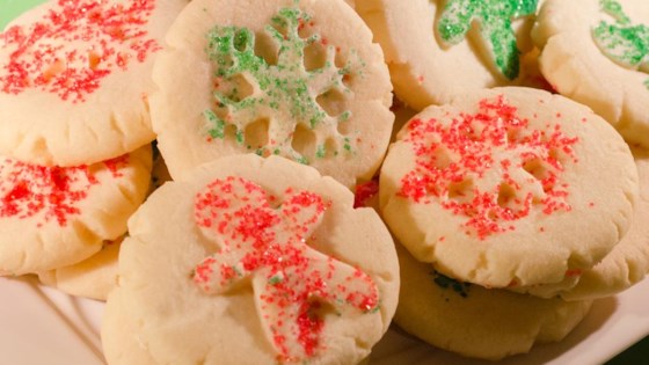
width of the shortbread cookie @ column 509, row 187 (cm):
6
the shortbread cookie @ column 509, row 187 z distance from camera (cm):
26
